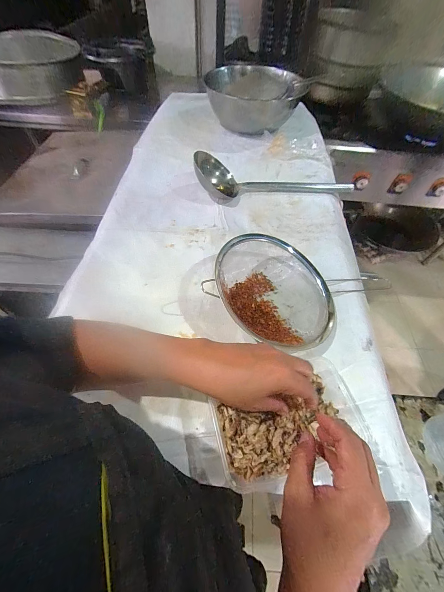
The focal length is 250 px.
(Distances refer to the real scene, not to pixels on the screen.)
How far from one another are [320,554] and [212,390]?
140mm

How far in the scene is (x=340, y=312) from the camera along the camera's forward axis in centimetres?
44.6

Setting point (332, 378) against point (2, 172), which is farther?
point (2, 172)

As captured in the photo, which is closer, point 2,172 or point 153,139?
point 153,139

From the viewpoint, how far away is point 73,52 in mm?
1252

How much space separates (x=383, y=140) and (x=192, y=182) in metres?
1.161

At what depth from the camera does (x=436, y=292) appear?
1.845 metres

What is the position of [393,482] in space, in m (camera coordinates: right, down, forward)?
(0.210, 0.229, 0.311)

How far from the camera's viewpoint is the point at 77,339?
0.305 m

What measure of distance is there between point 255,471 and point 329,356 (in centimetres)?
20.4

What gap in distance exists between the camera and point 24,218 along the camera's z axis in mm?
710

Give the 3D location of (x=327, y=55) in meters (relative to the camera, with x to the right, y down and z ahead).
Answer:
(0.509, -1.157, 1.222)

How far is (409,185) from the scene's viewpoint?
1230 mm

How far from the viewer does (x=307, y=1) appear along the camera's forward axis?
37.74 inches

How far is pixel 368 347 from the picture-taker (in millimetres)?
411

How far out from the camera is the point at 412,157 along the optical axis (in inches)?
48.33

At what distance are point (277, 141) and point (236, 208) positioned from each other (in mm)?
317

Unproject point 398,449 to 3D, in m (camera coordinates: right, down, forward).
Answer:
(0.232, 0.201, 0.334)

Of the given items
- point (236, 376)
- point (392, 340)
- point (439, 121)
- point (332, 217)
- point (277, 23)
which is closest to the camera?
point (236, 376)

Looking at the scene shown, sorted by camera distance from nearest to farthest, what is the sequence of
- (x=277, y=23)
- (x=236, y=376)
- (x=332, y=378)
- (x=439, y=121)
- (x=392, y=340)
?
(x=236, y=376) < (x=332, y=378) < (x=277, y=23) < (x=439, y=121) < (x=392, y=340)

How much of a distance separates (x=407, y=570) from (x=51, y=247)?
0.996 metres

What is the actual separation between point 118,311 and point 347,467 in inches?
14.89

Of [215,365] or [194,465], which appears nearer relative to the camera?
[215,365]
